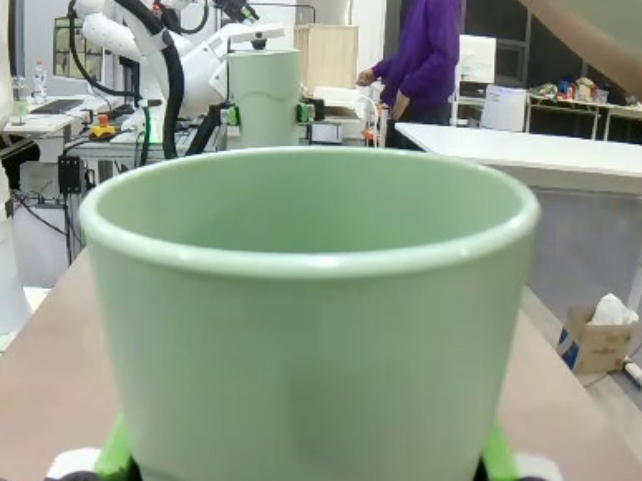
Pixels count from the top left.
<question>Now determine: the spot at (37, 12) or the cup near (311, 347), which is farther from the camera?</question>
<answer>The spot at (37, 12)</answer>
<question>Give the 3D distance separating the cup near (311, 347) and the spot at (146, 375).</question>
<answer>About 3 centimetres</answer>
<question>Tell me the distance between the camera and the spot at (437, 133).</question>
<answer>About 206 centimetres</answer>
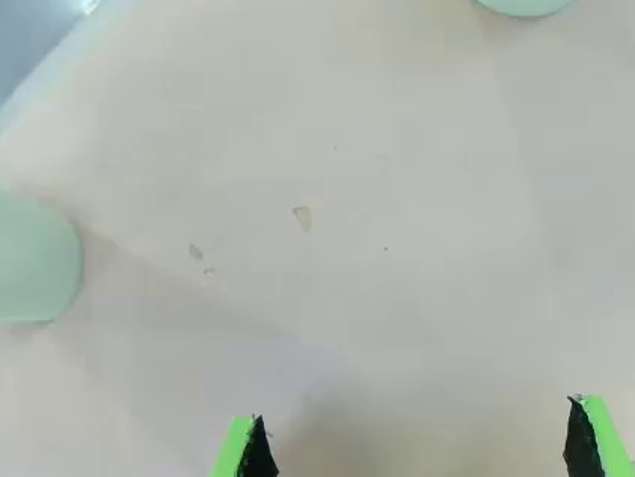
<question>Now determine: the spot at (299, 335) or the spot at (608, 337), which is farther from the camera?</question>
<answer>The spot at (299, 335)</answer>
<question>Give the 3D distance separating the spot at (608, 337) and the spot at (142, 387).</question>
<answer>About 23 centimetres</answer>
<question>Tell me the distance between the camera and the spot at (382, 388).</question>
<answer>About 24 centimetres</answer>
